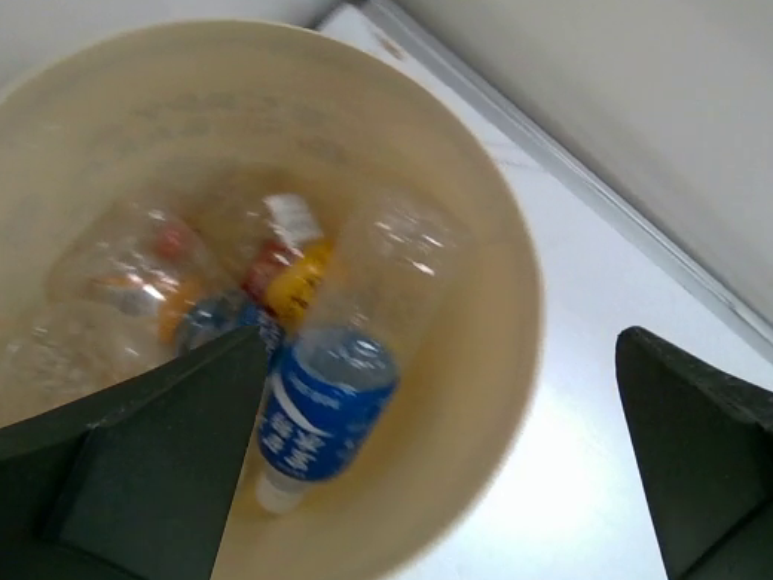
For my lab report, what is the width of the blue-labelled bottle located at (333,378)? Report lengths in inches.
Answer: 2.3 inches.
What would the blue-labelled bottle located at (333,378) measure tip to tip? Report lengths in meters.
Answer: 0.178 meters.
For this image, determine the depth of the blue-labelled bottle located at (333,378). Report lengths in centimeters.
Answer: 29.6 centimeters.
